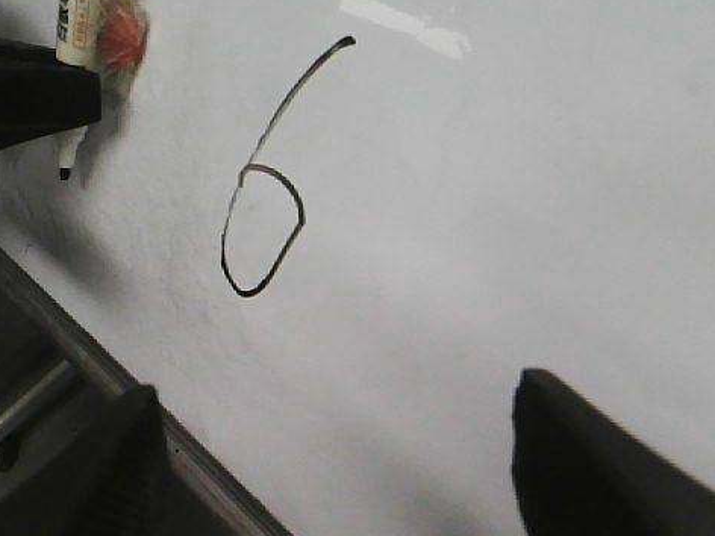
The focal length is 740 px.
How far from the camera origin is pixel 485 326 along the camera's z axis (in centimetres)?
22.6

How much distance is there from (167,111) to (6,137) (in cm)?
6.2

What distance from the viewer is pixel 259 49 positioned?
26.8 centimetres

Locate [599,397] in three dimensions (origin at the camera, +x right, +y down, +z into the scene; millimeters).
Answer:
(66, 35, 208)

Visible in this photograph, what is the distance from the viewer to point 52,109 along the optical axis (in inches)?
11.59

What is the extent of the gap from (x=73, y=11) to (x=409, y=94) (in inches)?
5.82

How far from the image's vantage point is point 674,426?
7.71 inches

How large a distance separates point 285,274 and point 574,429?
191 mm

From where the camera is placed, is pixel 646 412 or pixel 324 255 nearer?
pixel 646 412

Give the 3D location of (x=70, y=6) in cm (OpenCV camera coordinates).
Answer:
(-11.3, -10.3, 28.6)

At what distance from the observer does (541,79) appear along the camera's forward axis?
203 millimetres

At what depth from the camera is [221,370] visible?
1.016 feet

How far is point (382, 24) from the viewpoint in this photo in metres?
0.233

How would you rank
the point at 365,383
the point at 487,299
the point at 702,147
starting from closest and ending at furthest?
the point at 702,147 → the point at 487,299 → the point at 365,383

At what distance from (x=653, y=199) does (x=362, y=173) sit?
94 mm

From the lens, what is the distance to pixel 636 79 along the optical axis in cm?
18.8

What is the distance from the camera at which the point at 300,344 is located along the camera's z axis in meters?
0.278

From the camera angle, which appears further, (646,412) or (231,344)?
(231,344)

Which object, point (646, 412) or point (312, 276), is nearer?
point (646, 412)

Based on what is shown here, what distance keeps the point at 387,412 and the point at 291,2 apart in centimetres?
14.6

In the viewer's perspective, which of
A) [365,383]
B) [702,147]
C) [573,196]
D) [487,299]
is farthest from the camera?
[365,383]

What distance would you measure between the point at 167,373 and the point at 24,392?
50.09 inches

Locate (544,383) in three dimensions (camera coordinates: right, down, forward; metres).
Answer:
(0.027, 0.017, 0.110)
